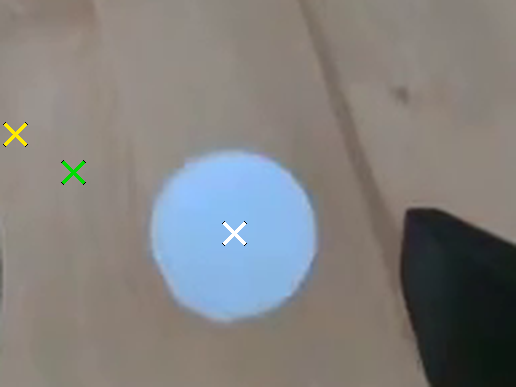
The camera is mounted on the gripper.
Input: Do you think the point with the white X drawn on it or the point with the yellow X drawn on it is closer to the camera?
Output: The point with the white X drawn on it, I think.
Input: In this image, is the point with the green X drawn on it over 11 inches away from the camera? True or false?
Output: false
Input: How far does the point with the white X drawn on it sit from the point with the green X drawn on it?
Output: Around 3.0 inches.
